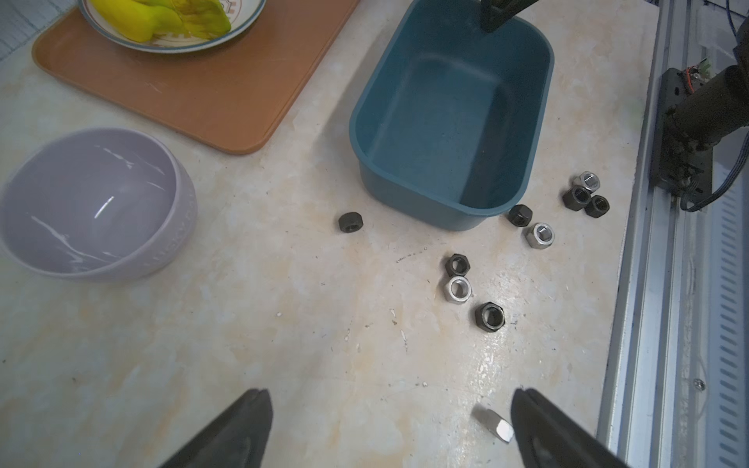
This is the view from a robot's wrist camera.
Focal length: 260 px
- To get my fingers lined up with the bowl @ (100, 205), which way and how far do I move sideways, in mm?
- Taken left-right from the claw, the bowl @ (100, 205) is located 236 mm to the left.
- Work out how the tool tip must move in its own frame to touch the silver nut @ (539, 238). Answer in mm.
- Using the gripper's own axes, the move from the fingertips to the silver nut @ (539, 238) is 168 mm to the right, 30 mm down and 194 mm forward.
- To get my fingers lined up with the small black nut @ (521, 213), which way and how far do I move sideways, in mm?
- Taken left-right from the claw, the small black nut @ (521, 213) is located 143 mm to the right.
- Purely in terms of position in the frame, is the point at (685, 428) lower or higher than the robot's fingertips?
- The point at (685, 428) is lower in the frame.
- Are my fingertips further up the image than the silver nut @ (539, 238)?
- No.
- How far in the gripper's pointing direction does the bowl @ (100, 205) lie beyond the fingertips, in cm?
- In the pointing direction, the distance still to close between the jaws and the bowl @ (100, 205) is 14.8 cm.
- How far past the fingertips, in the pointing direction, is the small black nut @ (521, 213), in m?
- The fingertips would draw even with the small black nut @ (521, 213) after a forward move of 0.196 m.
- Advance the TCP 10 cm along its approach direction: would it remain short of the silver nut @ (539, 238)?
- Yes.
